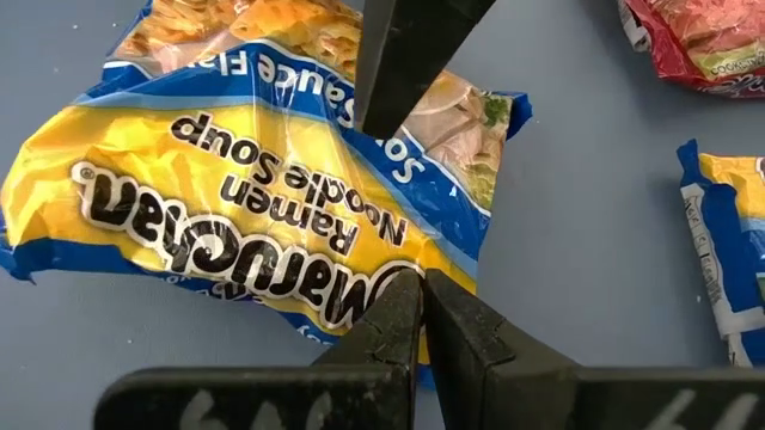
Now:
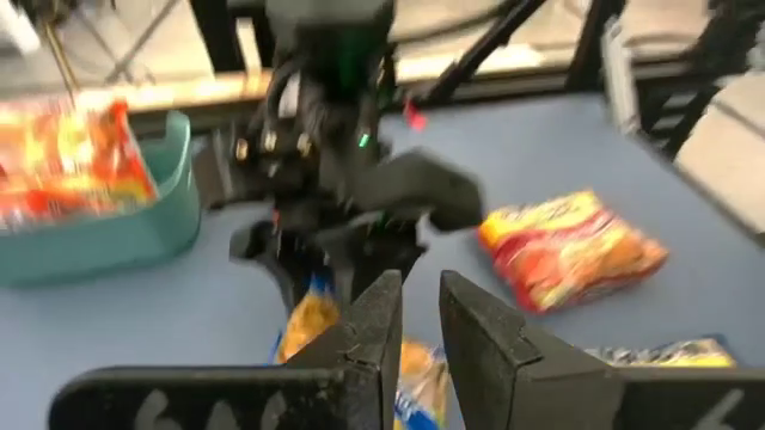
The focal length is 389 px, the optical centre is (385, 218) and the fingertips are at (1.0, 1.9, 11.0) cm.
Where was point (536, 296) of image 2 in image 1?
[701, 59]
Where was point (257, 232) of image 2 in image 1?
out of view
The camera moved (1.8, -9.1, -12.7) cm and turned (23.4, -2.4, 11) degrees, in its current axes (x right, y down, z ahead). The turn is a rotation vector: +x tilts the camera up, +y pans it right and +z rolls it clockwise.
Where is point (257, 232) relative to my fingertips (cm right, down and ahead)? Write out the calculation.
Same point in image 1: out of view, so can't triangulate
Estimated depth ≈ 25.4 cm
Right of the camera = (x - centre x) × depth / focal length = (257 - 385) × 25.4 / 389 = -8.4 cm
Down from the camera = (y - centre y) × depth / focal length = (232 - 218) × 25.4 / 389 = 0.9 cm
Offset = (right, down, depth) - fingertips = (-8.4, 0.9, 25.4) - (1.0, 1.9, 11.0) = (-9.4, -1.0, 14.4) cm
Between the fingers? no
